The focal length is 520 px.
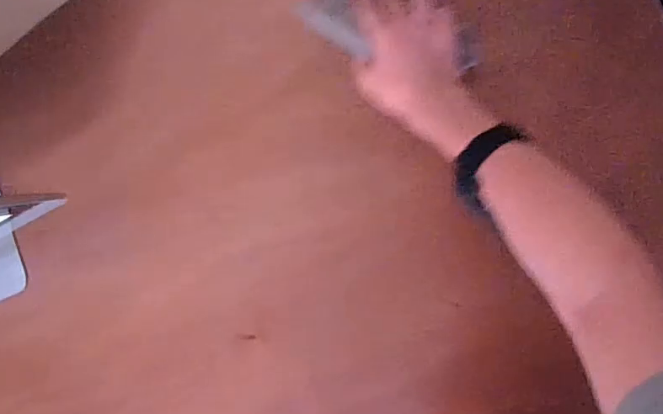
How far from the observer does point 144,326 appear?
25.42 inches

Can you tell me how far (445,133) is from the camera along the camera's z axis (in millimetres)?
448

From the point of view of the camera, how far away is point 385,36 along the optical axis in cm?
48.6

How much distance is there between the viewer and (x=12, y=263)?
703 millimetres

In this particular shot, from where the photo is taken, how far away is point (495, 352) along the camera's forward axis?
20.50 inches

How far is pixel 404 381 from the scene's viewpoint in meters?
0.543

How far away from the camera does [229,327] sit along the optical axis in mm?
604

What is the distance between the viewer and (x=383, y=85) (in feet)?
1.569
